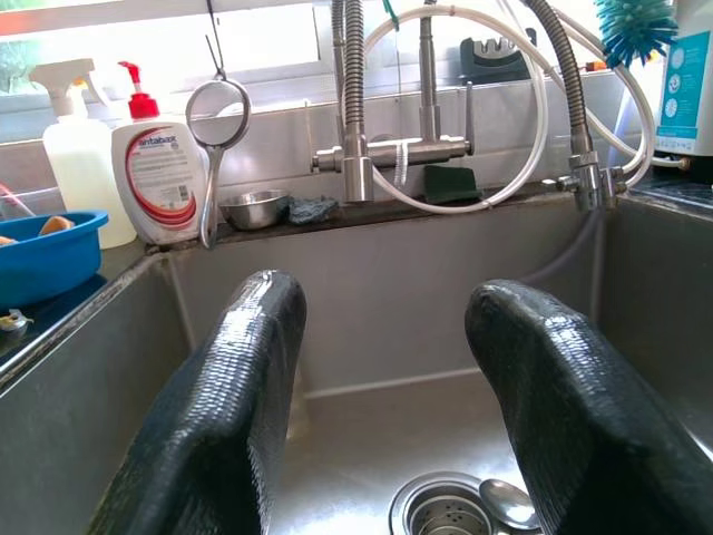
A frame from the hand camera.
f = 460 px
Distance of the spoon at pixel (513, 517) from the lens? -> 14.6 inches.
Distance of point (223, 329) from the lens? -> 2.8 inches.
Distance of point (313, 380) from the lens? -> 22.6 inches.
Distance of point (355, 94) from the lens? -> 13.0 inches.
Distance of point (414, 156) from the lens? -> 20.0 inches.
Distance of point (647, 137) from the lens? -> 16.9 inches.
